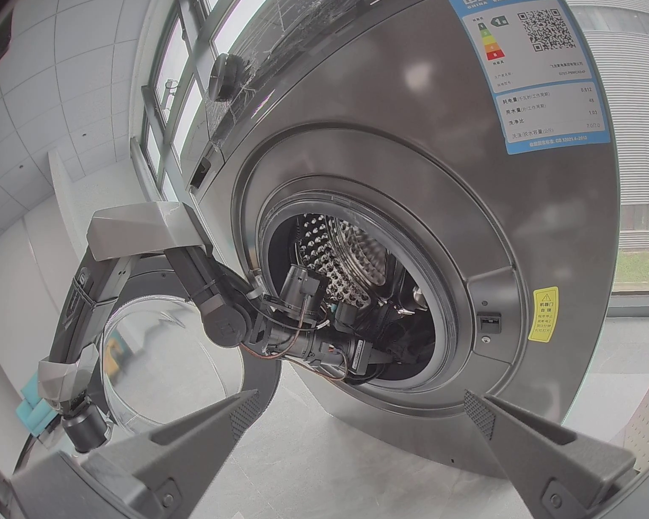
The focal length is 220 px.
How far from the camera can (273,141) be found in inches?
8.76

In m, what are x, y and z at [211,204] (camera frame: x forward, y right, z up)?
(0.394, -0.212, 0.105)

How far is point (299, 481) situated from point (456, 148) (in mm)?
776

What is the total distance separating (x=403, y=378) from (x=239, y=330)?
24.1 cm

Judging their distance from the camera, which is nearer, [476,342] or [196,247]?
[476,342]

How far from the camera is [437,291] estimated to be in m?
0.178

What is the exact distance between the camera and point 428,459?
35.4 cm

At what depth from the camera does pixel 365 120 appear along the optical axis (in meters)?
0.150

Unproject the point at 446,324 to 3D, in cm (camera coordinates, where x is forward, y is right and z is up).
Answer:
(18.6, 11.7, -6.3)

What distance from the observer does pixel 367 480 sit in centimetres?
37.7

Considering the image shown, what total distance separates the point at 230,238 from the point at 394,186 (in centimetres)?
33.3

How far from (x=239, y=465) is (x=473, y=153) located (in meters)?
0.956

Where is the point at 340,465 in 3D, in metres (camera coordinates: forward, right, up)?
(0.443, 0.024, -0.552)

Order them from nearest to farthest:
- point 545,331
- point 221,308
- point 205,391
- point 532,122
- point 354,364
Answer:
point 532,122
point 545,331
point 221,308
point 354,364
point 205,391

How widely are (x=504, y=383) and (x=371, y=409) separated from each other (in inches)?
11.96

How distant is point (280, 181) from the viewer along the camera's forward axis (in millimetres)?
255

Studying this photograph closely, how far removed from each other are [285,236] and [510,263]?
0.988ft

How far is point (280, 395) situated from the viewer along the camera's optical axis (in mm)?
800

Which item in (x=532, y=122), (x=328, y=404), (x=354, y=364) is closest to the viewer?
(x=532, y=122)

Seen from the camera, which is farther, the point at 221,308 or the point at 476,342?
the point at 221,308

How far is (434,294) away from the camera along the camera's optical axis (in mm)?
182

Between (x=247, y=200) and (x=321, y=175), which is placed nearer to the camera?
(x=321, y=175)

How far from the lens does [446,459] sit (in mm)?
305
